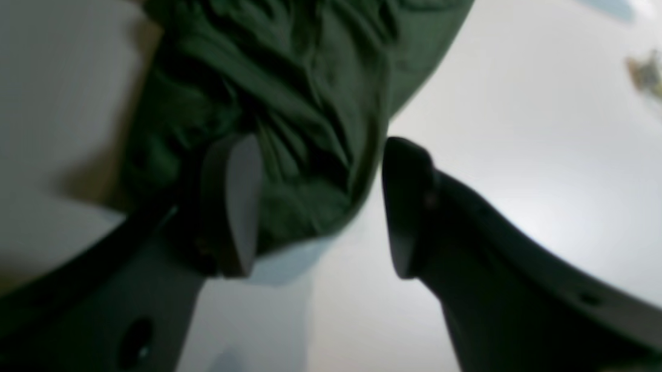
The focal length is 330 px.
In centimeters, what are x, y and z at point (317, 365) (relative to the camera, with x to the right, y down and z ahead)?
(-0.7, 8.9, 16.4)

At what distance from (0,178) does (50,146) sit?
2.4 centimetres

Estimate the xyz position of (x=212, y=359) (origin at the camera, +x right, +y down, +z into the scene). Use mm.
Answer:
(-54, 79, 150)

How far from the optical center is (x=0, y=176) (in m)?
0.14

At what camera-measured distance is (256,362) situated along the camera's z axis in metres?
0.16

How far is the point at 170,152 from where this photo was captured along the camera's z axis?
0.543 ft

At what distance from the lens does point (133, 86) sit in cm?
17.8

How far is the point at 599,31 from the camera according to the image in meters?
0.40

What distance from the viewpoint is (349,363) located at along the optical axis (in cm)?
16.9

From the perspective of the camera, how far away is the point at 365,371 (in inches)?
6.67

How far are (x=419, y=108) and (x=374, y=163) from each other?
0.252 feet

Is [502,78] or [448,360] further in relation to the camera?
[502,78]

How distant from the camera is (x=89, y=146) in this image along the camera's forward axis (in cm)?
16.0

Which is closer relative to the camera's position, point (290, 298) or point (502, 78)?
point (290, 298)

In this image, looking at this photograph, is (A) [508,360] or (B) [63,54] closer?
(A) [508,360]

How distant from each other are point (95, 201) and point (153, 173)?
0.03 m

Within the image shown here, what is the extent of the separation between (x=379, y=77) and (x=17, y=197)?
20.4cm
